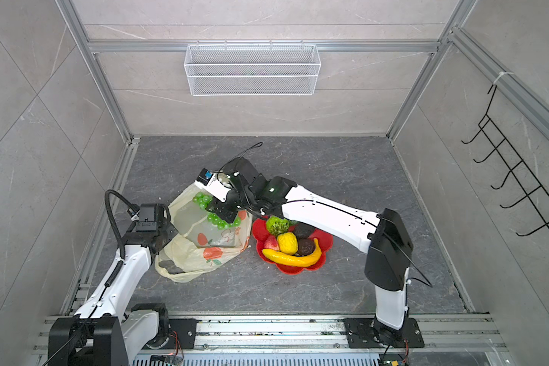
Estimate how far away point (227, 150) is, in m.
1.179
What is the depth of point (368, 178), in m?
1.089
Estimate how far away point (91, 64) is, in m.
0.961
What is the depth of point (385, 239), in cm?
46.5
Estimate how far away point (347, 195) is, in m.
1.042
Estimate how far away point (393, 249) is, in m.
0.470
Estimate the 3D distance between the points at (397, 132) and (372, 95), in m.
0.246
